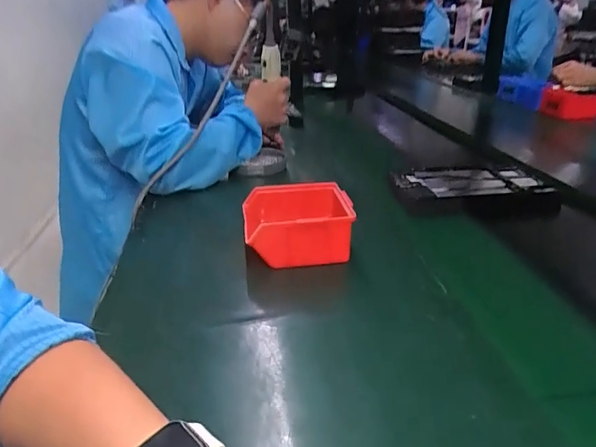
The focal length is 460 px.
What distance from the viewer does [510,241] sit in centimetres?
75.4

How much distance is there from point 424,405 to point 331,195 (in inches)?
12.86

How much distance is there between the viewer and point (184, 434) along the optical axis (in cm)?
26.8

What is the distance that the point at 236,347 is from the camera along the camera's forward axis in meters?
0.439

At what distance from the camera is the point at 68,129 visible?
798 mm

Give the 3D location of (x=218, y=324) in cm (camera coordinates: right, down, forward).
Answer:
(-8.3, 10.4, 47.2)

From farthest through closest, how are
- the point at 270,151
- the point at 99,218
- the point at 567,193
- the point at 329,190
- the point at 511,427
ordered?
1. the point at 270,151
2. the point at 99,218
3. the point at 567,193
4. the point at 329,190
5. the point at 511,427

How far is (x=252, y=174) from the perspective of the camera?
860mm

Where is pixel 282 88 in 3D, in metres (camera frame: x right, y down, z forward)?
(-0.030, -0.249, 0.842)

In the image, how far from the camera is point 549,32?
6.025 feet

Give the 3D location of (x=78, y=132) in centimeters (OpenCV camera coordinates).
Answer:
(-37.5, -15.5, 77.8)

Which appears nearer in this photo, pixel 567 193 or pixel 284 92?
pixel 567 193

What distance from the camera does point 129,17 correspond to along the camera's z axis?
0.766 meters

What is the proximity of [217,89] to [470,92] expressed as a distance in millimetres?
1253

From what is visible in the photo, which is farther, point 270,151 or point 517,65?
point 517,65

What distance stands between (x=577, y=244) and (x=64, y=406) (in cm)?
75.4

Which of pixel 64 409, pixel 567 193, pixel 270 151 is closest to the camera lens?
pixel 64 409

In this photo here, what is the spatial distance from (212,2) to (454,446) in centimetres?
75.5

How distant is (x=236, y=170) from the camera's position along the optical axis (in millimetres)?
849

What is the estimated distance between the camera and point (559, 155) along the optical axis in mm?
1401

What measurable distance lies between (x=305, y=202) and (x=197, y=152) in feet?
0.904

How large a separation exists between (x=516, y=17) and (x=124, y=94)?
1.806 metres

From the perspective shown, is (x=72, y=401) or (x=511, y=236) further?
(x=511, y=236)
